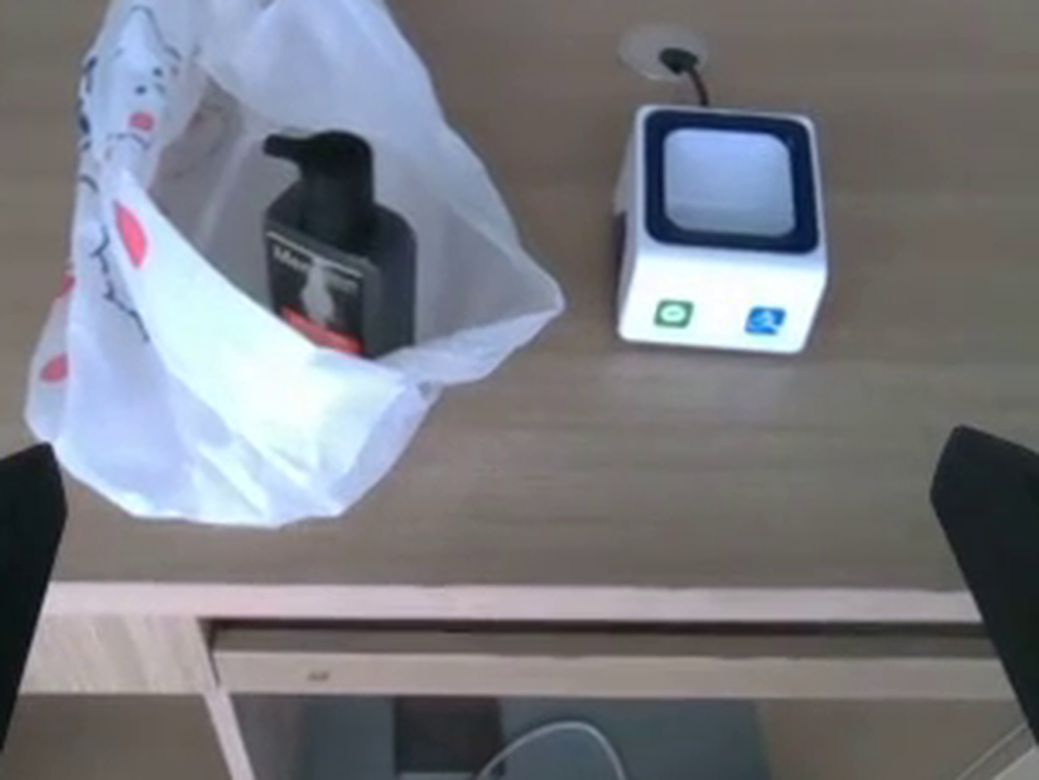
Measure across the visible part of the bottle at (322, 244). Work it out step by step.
True size ≈ 6.5 cm
Edges: (268, 244), (415, 244)
Size in pixels = 415 − 268 = 147 px
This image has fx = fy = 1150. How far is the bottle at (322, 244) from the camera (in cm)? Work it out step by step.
Depth = focal length × true size / size in pixels = 1150 × 6.5 / 147 = 50.9 cm
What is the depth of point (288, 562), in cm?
51.6
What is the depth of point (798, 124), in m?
0.590
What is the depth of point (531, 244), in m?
0.636
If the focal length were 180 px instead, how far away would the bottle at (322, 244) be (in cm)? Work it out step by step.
Depth = focal length × true size / size in pixels = 180 × 6.5 / 147 = 8.0 cm
